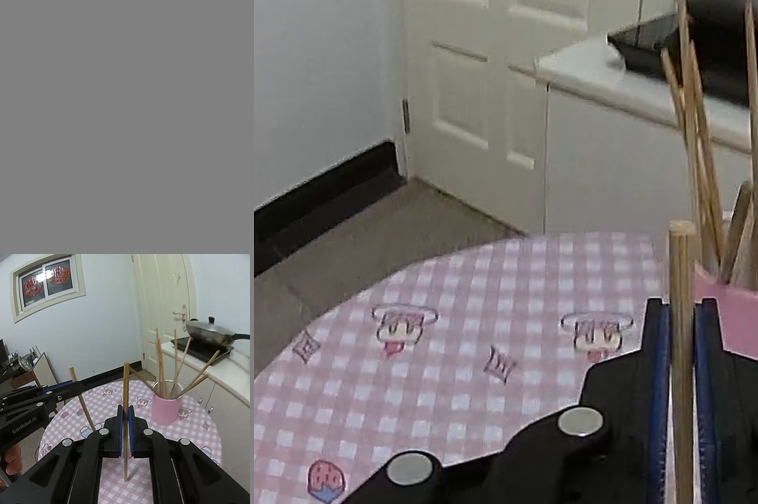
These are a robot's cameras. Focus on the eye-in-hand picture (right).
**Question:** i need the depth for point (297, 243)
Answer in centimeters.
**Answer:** 165.1

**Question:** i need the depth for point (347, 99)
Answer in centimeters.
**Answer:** 170.4

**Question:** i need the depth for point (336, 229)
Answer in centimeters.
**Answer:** 170.7

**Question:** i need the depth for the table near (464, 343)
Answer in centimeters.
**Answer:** 41.2

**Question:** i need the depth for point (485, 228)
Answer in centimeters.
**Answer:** 169.2

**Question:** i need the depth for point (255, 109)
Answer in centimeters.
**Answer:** 146.8

